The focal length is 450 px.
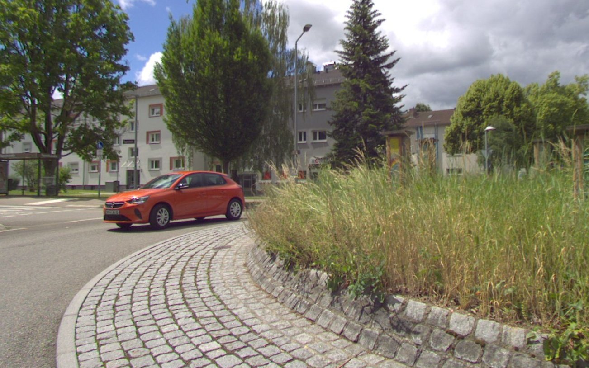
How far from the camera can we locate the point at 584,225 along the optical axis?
3.41 meters

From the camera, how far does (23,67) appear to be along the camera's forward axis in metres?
27.7

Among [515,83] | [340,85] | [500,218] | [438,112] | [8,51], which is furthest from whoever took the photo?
[438,112]

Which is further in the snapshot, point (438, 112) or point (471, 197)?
point (438, 112)

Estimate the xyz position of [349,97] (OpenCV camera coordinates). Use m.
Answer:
(4.08, -6.19, 32.88)

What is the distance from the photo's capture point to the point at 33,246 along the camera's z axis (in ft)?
31.5

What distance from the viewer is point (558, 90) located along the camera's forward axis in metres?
63.9

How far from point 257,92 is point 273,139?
10993 mm

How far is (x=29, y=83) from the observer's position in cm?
2673

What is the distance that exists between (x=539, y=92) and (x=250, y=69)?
5844cm

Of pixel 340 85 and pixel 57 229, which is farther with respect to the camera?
pixel 340 85

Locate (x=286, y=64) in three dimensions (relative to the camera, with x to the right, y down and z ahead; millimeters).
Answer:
(-591, -8334, 31814)

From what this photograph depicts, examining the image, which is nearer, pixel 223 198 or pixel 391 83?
pixel 223 198

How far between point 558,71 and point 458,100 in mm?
19040

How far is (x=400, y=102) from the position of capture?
3132cm

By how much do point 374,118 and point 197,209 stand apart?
874 inches

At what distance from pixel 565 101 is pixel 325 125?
40031 mm

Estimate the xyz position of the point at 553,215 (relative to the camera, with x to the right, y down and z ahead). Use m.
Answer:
(1.90, 0.22, 3.31)

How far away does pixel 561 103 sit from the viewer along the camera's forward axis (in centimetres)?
6054

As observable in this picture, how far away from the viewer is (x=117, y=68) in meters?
32.1

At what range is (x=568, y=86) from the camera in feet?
206

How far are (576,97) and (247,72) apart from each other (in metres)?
59.6

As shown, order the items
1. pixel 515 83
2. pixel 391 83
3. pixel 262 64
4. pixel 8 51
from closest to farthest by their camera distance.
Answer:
pixel 262 64 → pixel 8 51 → pixel 391 83 → pixel 515 83
